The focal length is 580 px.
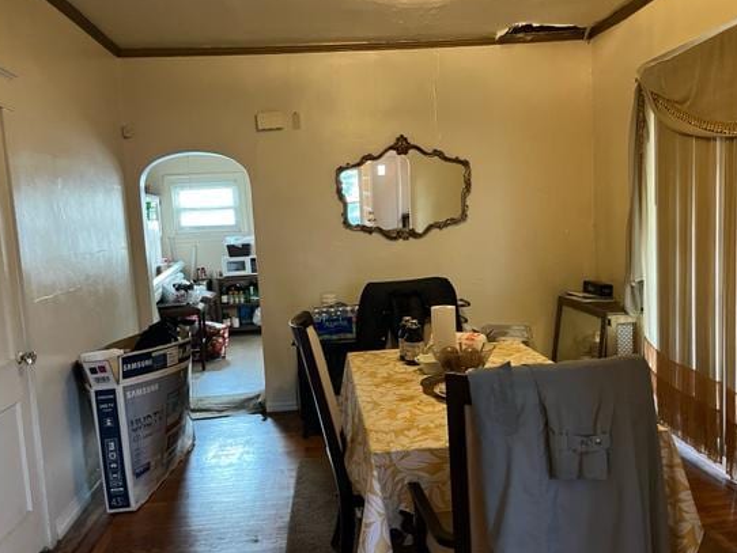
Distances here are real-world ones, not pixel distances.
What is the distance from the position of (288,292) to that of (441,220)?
122 cm

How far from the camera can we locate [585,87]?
13.8 ft

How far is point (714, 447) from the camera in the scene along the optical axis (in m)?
2.82

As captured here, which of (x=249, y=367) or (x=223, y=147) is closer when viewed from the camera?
(x=223, y=147)

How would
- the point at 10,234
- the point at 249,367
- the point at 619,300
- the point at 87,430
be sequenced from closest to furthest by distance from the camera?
the point at 10,234
the point at 87,430
the point at 619,300
the point at 249,367

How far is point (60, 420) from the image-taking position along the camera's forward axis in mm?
2744

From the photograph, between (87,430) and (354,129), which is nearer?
(87,430)

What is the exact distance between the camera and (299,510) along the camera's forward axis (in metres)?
2.74

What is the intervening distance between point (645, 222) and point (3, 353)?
341 centimetres

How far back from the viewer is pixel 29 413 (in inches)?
97.1

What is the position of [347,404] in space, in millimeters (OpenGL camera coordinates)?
(-88, -537, -2407)

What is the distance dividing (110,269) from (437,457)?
273cm

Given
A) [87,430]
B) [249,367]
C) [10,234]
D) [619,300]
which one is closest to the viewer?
[10,234]

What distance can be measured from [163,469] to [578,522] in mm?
2464

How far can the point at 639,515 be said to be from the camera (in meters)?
1.35

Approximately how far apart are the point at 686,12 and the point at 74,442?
385cm

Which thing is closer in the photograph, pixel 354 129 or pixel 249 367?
pixel 354 129

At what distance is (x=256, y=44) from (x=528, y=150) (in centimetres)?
205

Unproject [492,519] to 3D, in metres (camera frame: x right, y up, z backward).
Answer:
(0.29, -0.57, -1.33)

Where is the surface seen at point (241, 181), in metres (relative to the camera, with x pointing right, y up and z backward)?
(-1.67, 1.25, -7.65)

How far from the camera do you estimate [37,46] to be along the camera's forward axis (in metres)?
2.80

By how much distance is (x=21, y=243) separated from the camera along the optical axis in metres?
2.49

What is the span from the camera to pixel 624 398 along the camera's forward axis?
132 cm
